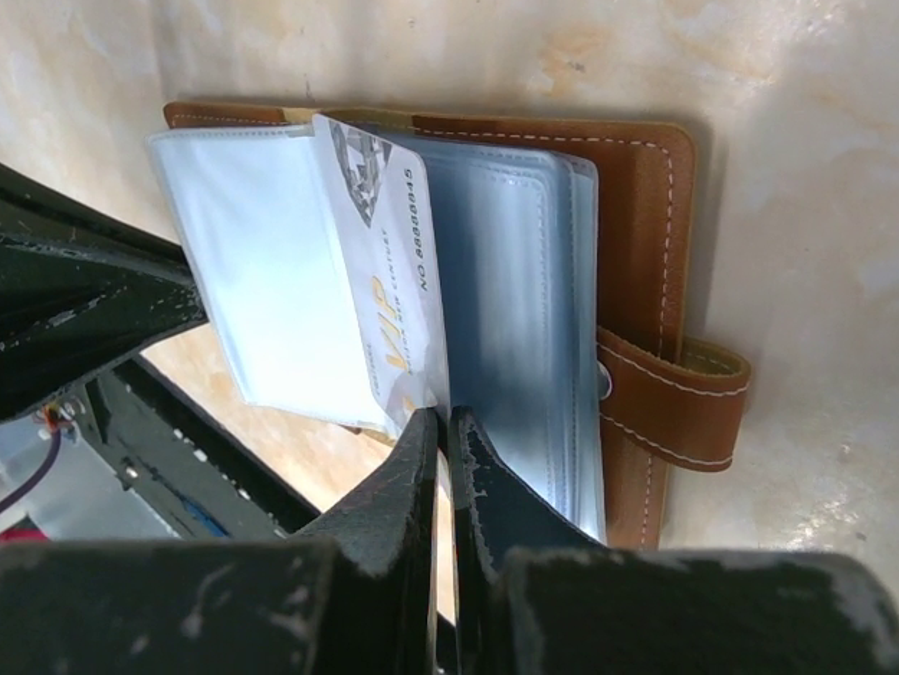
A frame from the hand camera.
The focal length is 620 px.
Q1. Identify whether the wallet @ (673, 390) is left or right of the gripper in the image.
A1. Looks like right.

